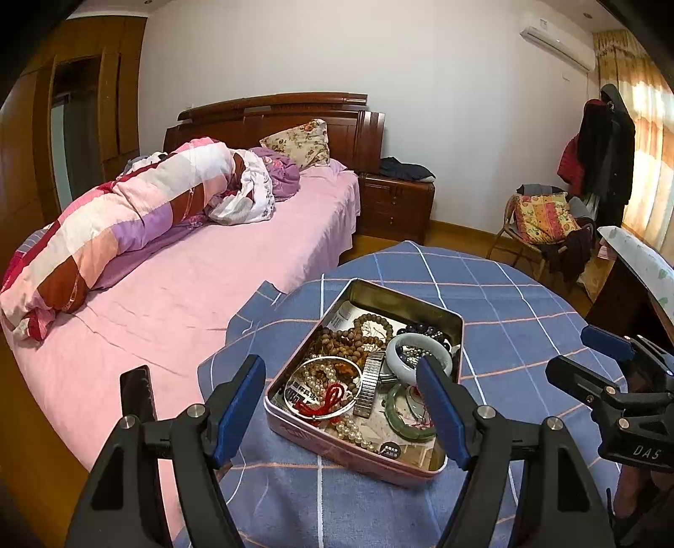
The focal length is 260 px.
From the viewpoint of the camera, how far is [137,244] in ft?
2.03

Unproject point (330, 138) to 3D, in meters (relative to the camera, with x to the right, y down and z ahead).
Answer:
(-0.068, -1.086, 1.629)

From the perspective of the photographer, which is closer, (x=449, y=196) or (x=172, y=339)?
(x=172, y=339)

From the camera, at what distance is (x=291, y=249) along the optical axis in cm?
77.6

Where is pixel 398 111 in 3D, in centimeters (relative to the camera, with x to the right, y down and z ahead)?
(45.7, -138.5, 162.0)

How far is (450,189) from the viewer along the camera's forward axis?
6.274 feet

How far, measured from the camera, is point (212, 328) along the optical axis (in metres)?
0.49

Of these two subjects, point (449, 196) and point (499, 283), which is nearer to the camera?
point (499, 283)

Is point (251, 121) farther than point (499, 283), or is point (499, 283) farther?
point (251, 121)

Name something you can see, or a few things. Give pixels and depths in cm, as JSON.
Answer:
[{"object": "counter", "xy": [526, 304], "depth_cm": 37.9}]

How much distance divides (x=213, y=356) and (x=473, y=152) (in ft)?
7.26

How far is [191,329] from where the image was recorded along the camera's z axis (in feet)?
1.55

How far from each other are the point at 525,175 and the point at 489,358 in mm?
2256

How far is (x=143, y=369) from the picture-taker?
364 mm

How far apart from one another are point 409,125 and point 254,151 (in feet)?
4.09

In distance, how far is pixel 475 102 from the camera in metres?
1.43

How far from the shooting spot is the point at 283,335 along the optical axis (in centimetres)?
29.3

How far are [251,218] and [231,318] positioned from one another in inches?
20.87
